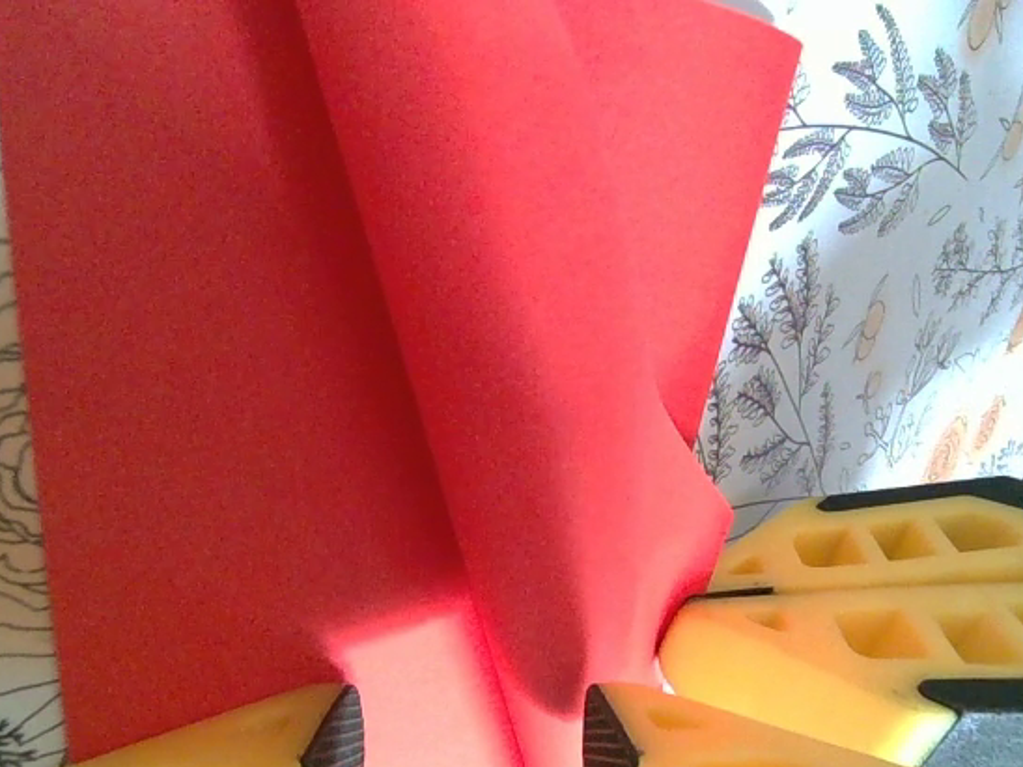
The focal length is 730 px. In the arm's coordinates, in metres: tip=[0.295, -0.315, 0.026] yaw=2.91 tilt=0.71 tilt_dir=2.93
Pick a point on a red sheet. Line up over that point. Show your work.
Red sheet: at (249, 484)
Going straight down, the gripper lands at: (434, 684)
Gap right in the image ≈ -0.020 m
Gap up in the image ≈ 0.037 m
Image right, in the arm's axes = (cos(yaw), sin(yaw)) = (cos(2.91), sin(2.91)) = (-0.973, 0.230)
Image up, in the arm's axes = (-sin(yaw), cos(yaw)) = (-0.230, -0.973)
Move = gap right × image right + gap up × image up = -0.020 × (-0.973, 0.230) + 0.037 × (-0.230, -0.973) = (0.011, -0.041) m
New position = tip + move = (0.295, -0.315) + (0.011, -0.041) = (0.306, -0.356) m
Length of the move = √(0.011² + (-0.041)²) = 0.042 m
Lined up already (within 0.02 m)? 0.042 ≥ 0.02, so no
